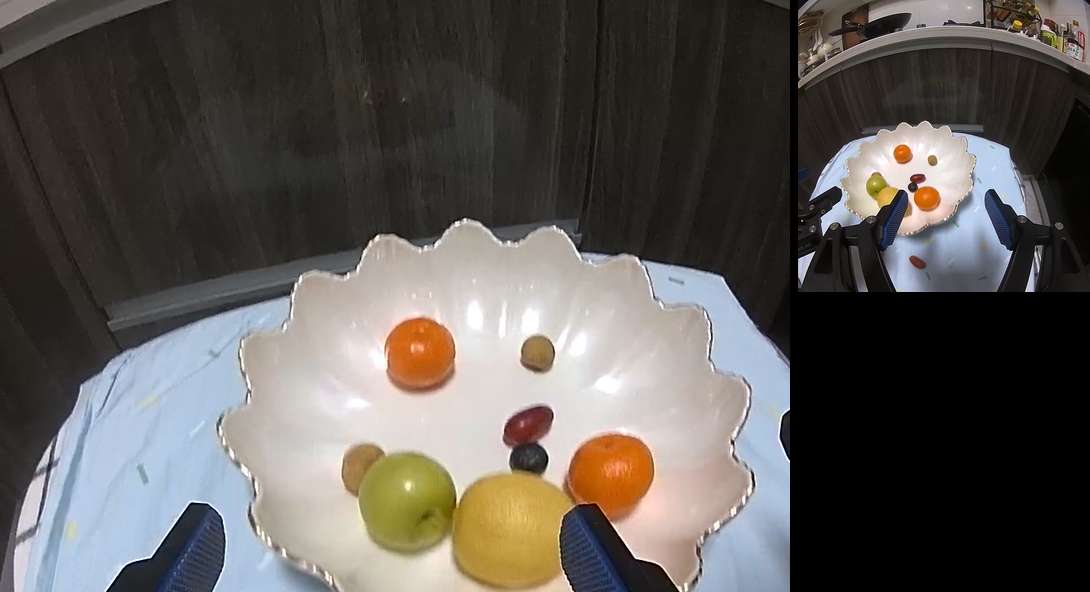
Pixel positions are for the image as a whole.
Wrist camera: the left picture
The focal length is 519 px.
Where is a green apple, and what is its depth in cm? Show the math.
Location: (407, 502)
Opposite edges: (360, 511), (456, 495)
Apparent span = √((456 − 360)² + (511 − 495)²) = 97 px
True span ≈ 4.6 cm
Distance = focal length × true span ÷ apparent span = 519 × 4.6 ÷ 97 = 24.6 cm
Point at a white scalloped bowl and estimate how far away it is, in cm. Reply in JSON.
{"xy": [676, 382], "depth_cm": 28.0}
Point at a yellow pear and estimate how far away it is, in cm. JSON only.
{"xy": [508, 529], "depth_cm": 21.1}
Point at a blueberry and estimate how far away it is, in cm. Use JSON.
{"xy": [530, 458], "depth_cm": 27.7}
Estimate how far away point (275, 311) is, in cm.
40.8
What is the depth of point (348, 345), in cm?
33.5
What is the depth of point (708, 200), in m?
0.568
